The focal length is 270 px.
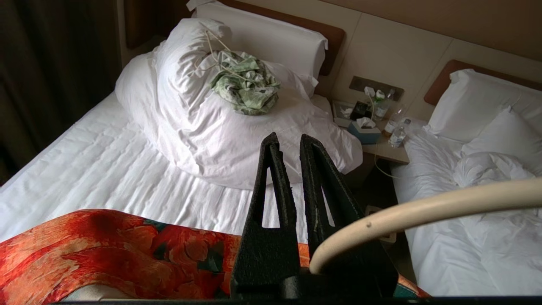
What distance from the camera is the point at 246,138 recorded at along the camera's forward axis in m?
1.020

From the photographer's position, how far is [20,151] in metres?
1.465

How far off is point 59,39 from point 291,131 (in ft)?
5.282

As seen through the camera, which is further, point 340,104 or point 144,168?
point 340,104

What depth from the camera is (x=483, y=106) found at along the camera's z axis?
1.596 metres

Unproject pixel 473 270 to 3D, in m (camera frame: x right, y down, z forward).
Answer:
(0.771, 0.449, 1.038)

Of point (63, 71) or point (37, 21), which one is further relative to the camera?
point (63, 71)

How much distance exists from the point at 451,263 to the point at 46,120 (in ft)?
7.554

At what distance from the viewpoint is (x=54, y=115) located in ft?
5.695

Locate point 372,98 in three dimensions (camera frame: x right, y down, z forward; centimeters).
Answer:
(65.2, -36.0, 178.2)

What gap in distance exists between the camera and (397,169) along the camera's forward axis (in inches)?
65.71

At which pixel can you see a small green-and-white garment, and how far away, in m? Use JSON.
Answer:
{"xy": [246, 82], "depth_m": 1.019}

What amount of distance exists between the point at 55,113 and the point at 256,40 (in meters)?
1.383

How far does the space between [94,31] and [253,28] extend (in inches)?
47.91

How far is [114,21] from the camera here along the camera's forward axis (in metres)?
1.378

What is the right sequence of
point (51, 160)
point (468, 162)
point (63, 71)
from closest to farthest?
point (51, 160) → point (468, 162) → point (63, 71)

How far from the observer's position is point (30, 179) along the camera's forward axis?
0.919m

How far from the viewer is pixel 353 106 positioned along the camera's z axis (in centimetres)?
184.4
